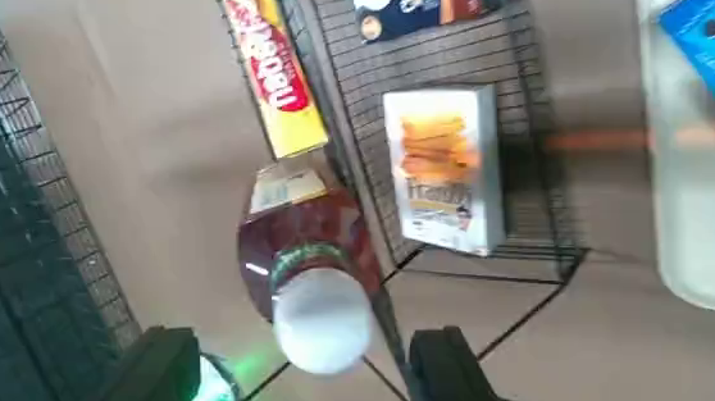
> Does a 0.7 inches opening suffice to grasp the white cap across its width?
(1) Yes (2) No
2
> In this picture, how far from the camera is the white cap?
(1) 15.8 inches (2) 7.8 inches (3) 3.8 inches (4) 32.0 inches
2
